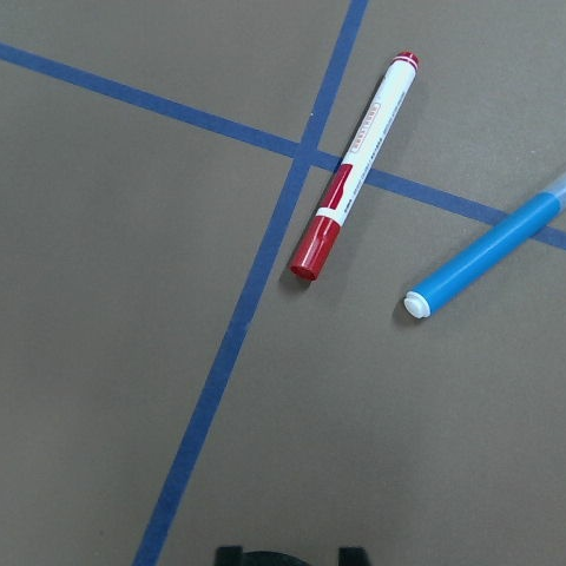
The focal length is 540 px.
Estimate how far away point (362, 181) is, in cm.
28.6
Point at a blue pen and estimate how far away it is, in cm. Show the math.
Position in the image: (435, 291)
Edge pixels: (496, 224), (514, 247)
Size in the image = sqrt((514 - 496)**2 + (247 - 224)**2) = 29 px
Real size ~ 1.5 cm
Depth = focal length * real size / size in the image = 540 * 1.5 / 29 = 27.9 cm
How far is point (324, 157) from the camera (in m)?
0.30
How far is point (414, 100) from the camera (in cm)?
31.1
